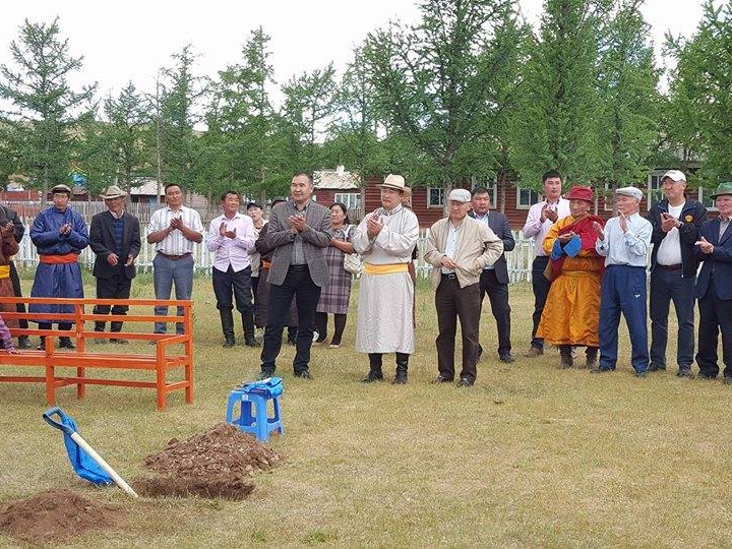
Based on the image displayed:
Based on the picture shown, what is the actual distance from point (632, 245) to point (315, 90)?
103ft

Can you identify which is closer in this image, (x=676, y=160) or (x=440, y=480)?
(x=440, y=480)

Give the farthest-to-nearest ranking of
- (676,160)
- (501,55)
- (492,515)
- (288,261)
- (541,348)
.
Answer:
(676,160)
(501,55)
(541,348)
(288,261)
(492,515)

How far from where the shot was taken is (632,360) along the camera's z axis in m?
9.57

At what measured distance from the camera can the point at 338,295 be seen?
11.4 metres

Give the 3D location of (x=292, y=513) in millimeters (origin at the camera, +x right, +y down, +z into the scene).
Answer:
(-400, 1303, 5081)

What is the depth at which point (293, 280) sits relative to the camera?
890cm

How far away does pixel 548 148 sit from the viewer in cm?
2330

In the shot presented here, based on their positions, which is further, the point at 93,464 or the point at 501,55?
the point at 501,55

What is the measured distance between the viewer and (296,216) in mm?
8653

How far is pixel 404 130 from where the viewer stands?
67.4 feet

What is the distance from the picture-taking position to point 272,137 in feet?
119

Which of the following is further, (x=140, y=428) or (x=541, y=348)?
(x=541, y=348)

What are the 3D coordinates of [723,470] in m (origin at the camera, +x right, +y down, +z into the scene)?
(2.32, 1.27, 5.93)

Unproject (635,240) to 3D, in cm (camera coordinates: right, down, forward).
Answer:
(273, -34, 926)

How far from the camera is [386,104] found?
66.2 ft

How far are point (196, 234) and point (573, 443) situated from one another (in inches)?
258

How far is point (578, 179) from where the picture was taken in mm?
25500

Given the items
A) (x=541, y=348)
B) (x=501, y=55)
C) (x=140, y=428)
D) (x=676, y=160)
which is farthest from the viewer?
(x=676, y=160)

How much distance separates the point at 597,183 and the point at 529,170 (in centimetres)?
1189

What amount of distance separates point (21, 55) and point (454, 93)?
20526 mm

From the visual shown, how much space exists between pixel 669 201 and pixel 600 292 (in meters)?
1.20

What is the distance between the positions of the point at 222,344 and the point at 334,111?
31.6 m
